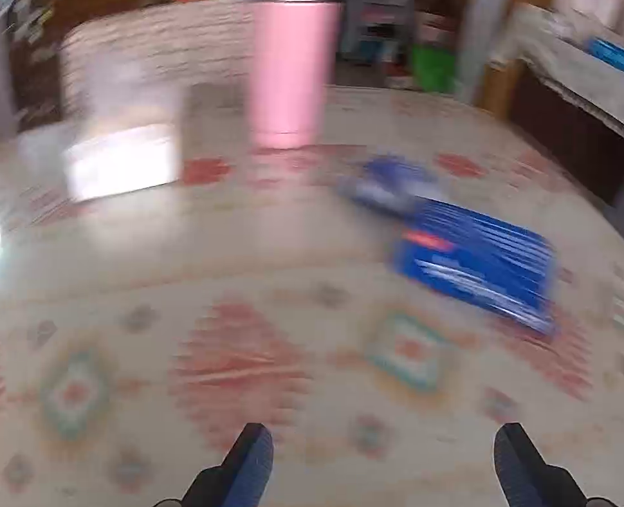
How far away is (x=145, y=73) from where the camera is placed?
714 mm

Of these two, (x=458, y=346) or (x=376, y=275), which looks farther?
(x=376, y=275)

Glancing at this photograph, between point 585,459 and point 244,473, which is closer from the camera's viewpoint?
point 244,473

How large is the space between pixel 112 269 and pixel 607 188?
1818 mm

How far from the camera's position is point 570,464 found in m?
0.15

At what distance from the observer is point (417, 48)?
2.65m

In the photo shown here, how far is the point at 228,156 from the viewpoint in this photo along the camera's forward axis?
0.36 m

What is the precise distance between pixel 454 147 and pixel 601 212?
18.2cm

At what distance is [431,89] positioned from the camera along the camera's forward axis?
2.72 metres

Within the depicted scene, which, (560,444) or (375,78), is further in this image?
(375,78)

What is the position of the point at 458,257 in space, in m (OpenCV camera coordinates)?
(0.086, 0.001, 0.224)

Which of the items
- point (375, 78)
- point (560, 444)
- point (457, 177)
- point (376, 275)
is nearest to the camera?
point (560, 444)

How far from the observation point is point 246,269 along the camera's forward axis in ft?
0.81

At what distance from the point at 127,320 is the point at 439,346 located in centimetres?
18.2

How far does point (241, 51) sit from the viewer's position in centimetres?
73.1

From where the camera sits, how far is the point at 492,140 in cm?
45.0

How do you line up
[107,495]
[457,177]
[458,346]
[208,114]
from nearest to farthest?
[107,495]
[458,346]
[457,177]
[208,114]

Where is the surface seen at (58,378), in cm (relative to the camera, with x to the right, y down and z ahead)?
(-14.6, 6.0, 18.2)

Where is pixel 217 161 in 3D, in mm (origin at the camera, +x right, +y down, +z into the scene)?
(-89, -87, 356)

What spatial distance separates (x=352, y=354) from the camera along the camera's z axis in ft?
0.66

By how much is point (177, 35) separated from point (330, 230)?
66.6 centimetres

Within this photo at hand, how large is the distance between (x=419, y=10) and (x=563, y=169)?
360.6 centimetres

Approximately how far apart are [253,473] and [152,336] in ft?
0.45
